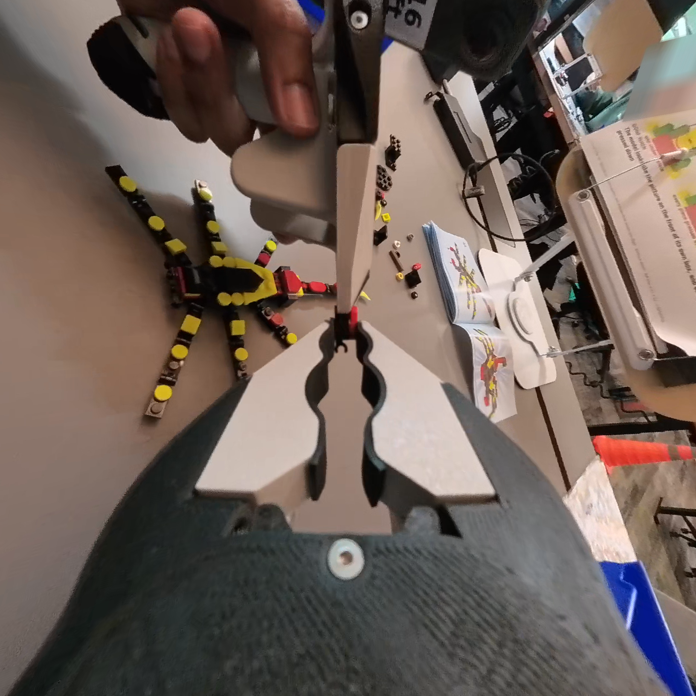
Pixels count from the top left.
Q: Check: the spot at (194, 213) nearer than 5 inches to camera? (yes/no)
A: no
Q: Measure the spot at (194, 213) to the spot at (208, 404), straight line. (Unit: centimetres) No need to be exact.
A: 13
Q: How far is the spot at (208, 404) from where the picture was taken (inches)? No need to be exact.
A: 7
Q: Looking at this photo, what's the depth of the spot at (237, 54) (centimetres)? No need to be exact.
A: 13
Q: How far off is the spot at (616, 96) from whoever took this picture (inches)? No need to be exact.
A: 61
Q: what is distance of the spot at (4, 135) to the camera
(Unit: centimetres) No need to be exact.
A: 15
